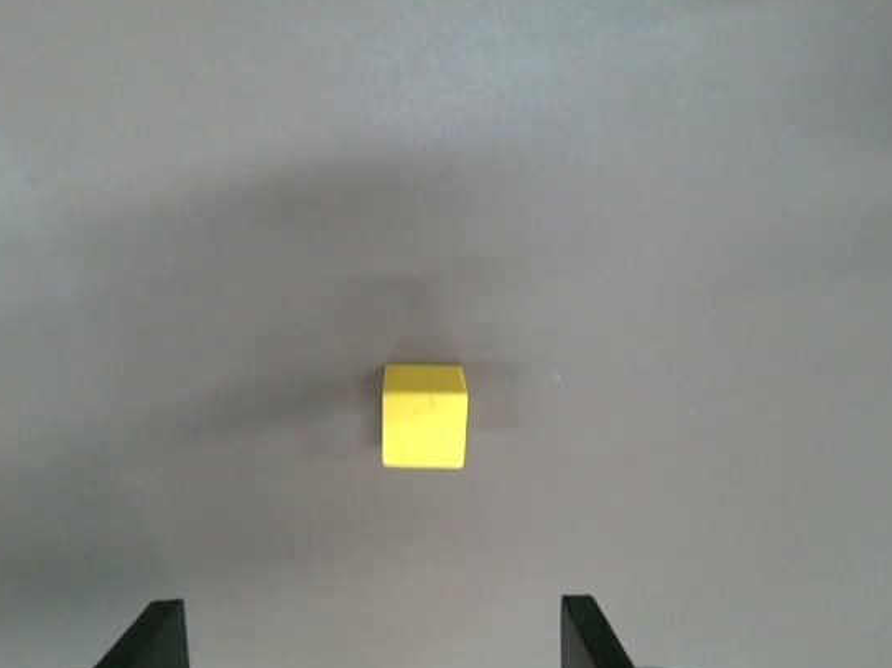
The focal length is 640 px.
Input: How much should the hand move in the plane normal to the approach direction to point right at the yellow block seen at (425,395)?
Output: 0.018 metres right, 0.024 metres up
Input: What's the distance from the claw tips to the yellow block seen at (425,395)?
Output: approximately 0.221 metres
